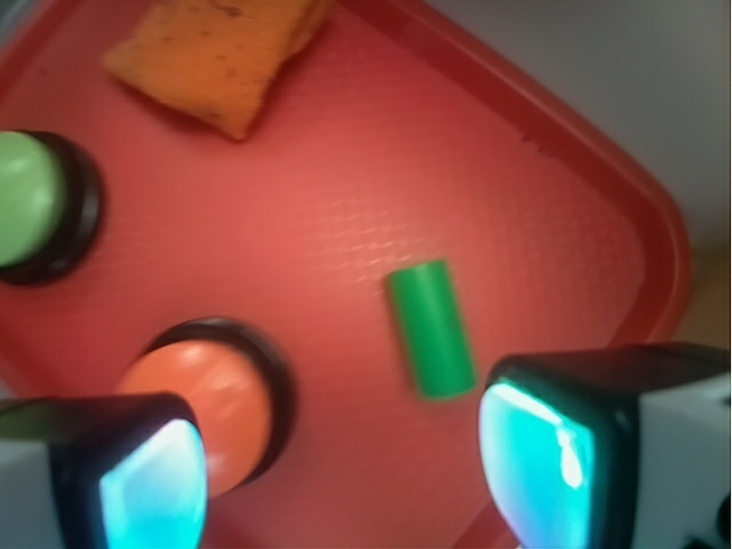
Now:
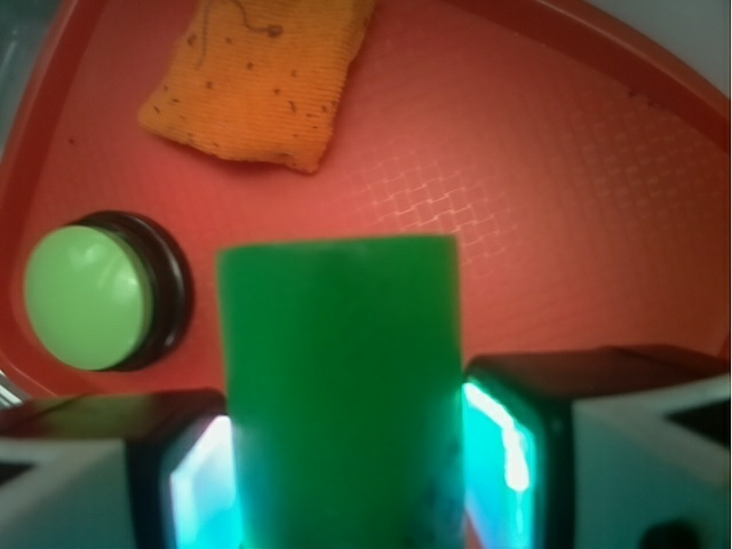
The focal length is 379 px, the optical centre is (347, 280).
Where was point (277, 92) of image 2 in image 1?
[221, 58]
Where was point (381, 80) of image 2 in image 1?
[319, 82]
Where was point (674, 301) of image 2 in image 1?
[537, 323]
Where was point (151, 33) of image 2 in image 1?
[138, 0]
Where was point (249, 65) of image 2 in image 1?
[205, 33]
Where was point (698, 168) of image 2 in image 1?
[574, 212]
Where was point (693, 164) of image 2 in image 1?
[570, 207]
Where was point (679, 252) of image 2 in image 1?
[547, 280]
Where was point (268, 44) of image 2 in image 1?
[225, 20]
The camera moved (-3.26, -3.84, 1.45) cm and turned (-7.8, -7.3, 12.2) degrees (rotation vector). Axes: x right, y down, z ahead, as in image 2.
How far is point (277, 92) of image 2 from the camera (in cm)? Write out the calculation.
Same point in image 1: (221, 58)
Lens distortion: too large to triangulate
Depth ≈ 15.1 cm
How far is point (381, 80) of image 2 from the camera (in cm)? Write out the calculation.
Same point in image 1: (319, 82)
Lens distortion: small
Corrected for the turn = (319, 82) rotated by (7.8, 7.3, -12.2) degrees = (317, 20)
Shift in x = 317 - 381 = -64 px
Pixels from centre = 317 - 347 = -30 px
Depth = (focal length × move right - pixels from centre × move ahead) / shift = (379 × (-3.26) - (-30) × 1.45) / (-64) = (-1235.54 - (-43.5)) / (-64) = -1192.04 / (-64) = 18.6 cm
